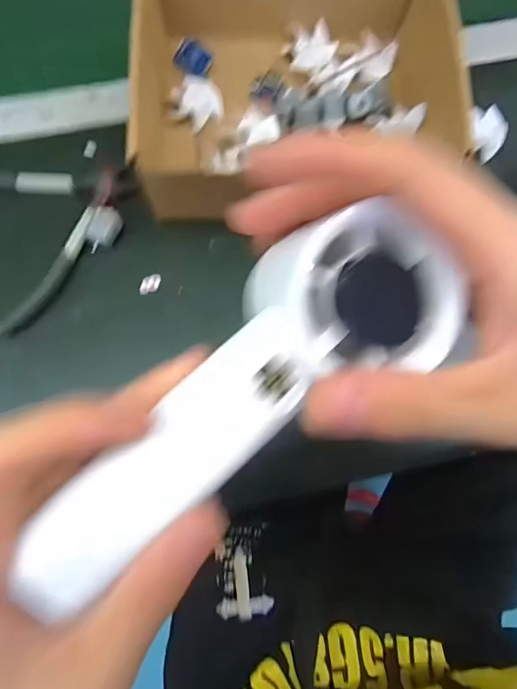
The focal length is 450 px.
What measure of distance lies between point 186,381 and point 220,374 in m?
0.011

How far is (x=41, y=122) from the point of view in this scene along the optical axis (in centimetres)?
35.1

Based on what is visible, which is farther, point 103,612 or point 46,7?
point 46,7

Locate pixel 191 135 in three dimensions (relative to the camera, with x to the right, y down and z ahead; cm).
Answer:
(-5.2, -16.1, 34.8)

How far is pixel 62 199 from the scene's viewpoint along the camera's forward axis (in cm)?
33.5

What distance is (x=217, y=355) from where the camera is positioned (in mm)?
147

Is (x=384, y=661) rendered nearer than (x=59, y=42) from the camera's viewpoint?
Yes

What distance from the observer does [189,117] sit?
1.137 feet

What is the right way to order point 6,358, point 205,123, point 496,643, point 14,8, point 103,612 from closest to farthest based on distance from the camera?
point 103,612 < point 6,358 < point 205,123 < point 496,643 < point 14,8

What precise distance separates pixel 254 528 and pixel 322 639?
11.0 centimetres

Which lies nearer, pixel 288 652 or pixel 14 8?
pixel 288 652

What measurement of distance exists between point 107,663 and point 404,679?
33.9cm

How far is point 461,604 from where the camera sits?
1.405ft

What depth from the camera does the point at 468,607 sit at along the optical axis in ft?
1.399

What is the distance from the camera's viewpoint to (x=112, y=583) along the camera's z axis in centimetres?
13.1

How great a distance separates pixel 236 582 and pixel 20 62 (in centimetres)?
90.0

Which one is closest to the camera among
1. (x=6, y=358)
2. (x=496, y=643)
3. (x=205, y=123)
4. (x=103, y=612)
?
(x=103, y=612)

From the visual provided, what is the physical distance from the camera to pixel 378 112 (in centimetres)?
34.7

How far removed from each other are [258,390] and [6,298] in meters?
0.261

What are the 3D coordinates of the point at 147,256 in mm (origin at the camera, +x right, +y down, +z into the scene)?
(-84, -67, 341)

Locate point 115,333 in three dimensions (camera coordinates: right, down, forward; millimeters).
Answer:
(-109, -9, 343)

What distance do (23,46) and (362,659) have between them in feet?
3.315

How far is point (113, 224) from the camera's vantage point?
325 mm
